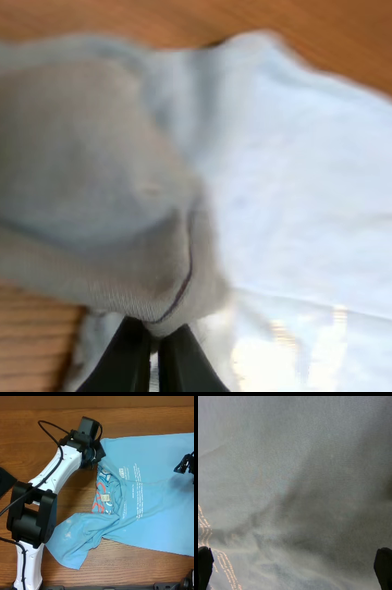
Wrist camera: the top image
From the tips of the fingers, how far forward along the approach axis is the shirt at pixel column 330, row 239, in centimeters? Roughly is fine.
10 cm
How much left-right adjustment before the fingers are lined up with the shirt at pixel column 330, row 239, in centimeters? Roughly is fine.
right: 10 cm
